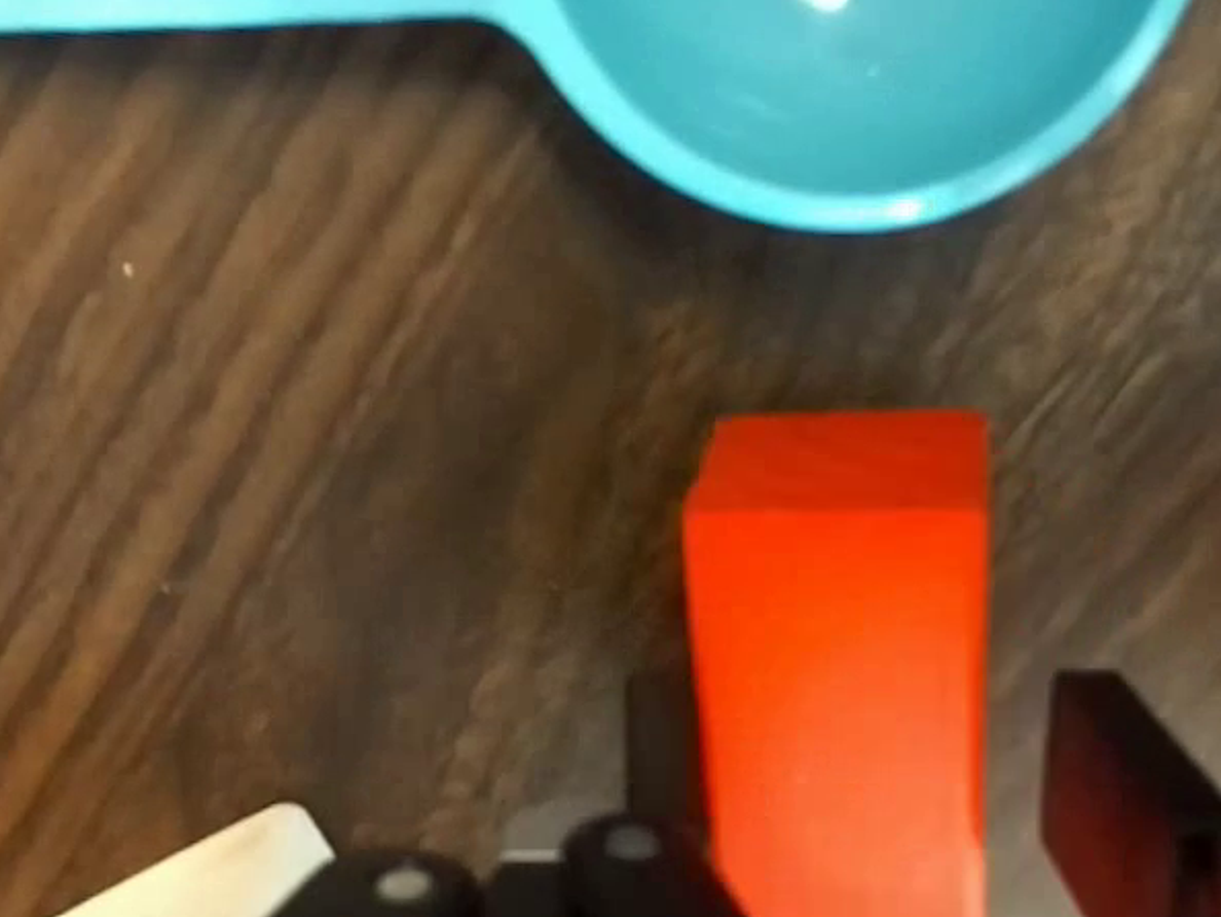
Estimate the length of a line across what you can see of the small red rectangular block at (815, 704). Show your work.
Actual span ~ 2.9 cm
Opposite edges: (694, 703), (984, 706)
Span in the image = sqrt((984 - 694)**2 + (706 - 703)**2) = 290 px
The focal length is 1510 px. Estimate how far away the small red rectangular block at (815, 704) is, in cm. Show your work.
Distance from the camera = focal length * actual span / span in the image = 1510 * 2.9 / 290 = 15.1 cm
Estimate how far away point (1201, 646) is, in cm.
18.8
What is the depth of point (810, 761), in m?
0.153
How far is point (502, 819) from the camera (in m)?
0.189
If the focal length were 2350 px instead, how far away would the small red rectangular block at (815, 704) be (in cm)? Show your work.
Distance from the camera = focal length * actual span / span in the image = 2350 * 2.9 / 290 = 23.5 cm
